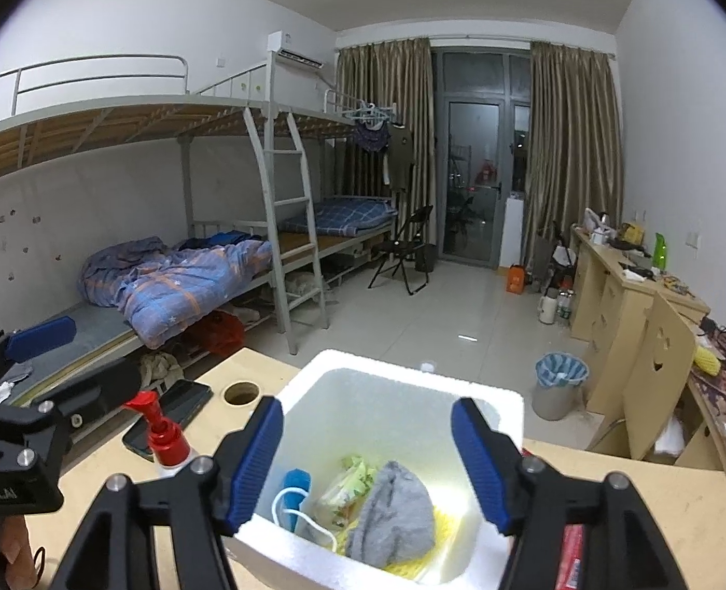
From where the picture was taken, the blue face mask at <291, 494> is about 0.19 m away.
From the viewpoint of this photo, the white foam box at <417, 375> is 0.24 m away.
The depth at the grey sock at <396, 510> is 0.21 m.
Relative to the camera, the surface at <293, 351> sits at a depth of 1.89 m.
